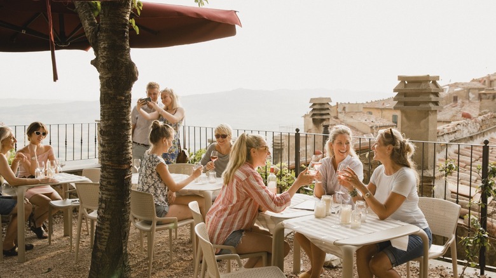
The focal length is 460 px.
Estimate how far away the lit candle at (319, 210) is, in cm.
317.2
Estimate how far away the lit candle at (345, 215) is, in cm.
299.6
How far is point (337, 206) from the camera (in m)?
3.21
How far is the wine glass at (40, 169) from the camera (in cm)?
483.2
